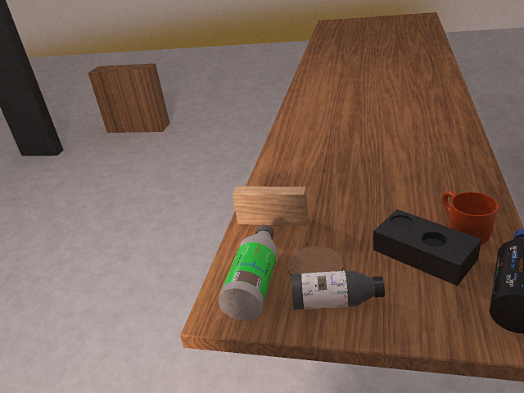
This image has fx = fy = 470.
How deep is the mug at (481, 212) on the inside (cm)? Approx. 6.0 cm
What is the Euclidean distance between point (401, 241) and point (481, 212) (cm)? Approx. 17.1 cm
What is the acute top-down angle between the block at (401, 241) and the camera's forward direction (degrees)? Approx. 42 degrees
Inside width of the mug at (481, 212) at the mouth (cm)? Approx. 6.6 cm
